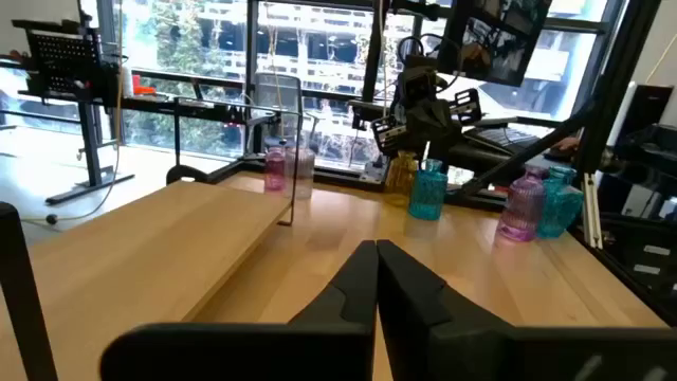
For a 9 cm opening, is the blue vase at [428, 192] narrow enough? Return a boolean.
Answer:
True
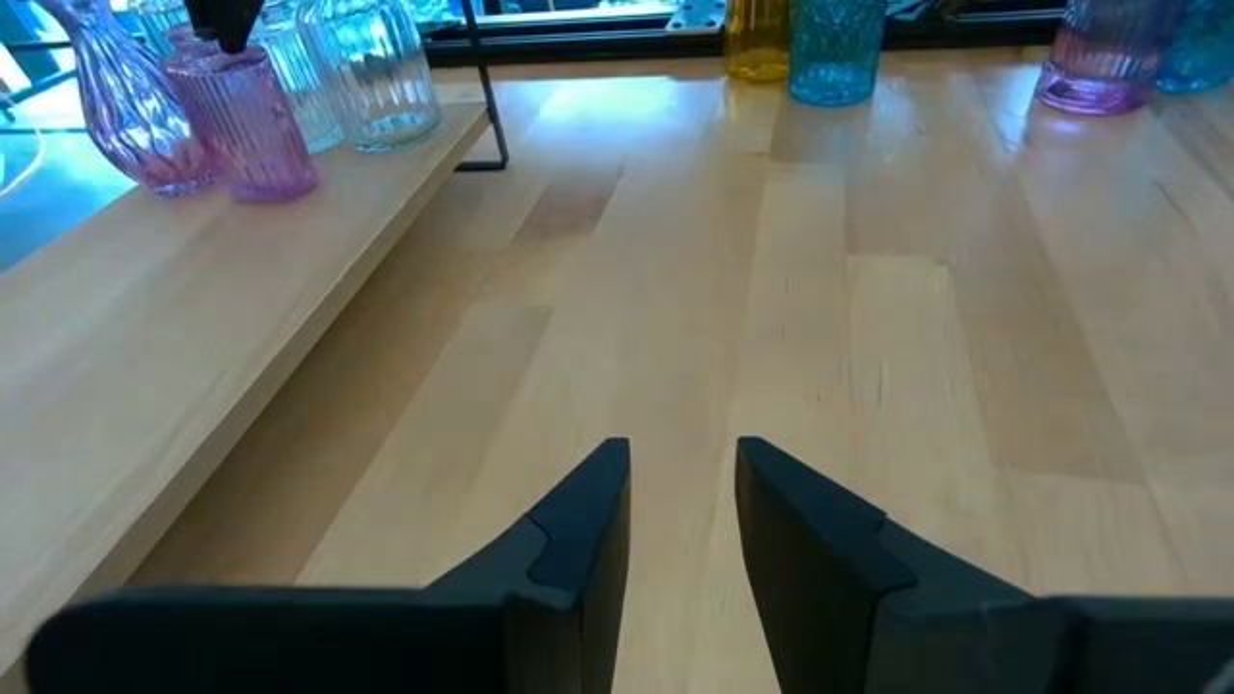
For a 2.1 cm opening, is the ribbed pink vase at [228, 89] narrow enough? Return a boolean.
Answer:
False
